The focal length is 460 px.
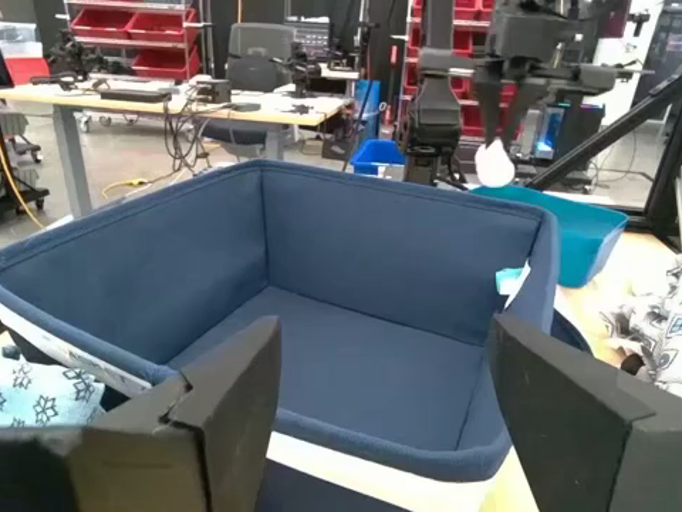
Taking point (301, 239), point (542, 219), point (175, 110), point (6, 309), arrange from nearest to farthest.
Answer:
point (6, 309) < point (542, 219) < point (301, 239) < point (175, 110)

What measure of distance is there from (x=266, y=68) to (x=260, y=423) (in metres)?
2.692

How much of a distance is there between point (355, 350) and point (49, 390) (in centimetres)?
27.4

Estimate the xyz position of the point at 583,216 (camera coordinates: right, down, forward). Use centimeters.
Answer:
(31.4, -5.1, 59.5)

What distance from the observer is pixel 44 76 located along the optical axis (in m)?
2.152

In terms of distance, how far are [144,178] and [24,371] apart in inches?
125.30

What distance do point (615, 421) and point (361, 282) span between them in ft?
1.213

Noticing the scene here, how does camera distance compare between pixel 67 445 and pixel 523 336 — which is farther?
pixel 523 336

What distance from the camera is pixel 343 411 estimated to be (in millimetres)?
328

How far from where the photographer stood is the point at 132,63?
362.4cm

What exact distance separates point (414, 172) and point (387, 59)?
3.208 m

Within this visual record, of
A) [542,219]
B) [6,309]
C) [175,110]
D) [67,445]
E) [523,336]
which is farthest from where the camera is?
[175,110]

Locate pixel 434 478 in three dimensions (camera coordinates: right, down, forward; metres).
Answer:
(0.032, 0.078, 0.159)

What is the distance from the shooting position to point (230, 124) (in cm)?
224.2

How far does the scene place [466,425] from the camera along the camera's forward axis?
31.1 centimetres

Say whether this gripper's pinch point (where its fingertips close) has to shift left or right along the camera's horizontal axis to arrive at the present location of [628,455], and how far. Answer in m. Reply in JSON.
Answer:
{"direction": "right", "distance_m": 0.029}

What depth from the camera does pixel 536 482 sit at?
0.084 m

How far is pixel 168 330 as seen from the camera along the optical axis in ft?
1.153

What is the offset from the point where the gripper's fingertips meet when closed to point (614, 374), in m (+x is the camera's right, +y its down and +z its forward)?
(0.035, -0.001, -0.035)

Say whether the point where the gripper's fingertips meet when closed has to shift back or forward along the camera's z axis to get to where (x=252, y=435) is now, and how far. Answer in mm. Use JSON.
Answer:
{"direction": "back", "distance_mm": 26}

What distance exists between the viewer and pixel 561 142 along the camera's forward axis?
3.424m

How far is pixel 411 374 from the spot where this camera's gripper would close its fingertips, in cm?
27.5

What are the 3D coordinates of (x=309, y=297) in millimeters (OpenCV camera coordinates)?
(-32, 42, 462)

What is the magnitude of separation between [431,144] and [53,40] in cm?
241.0

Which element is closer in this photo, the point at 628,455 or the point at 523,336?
the point at 628,455

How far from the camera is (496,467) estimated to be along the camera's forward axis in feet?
0.532

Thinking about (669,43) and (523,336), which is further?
(669,43)
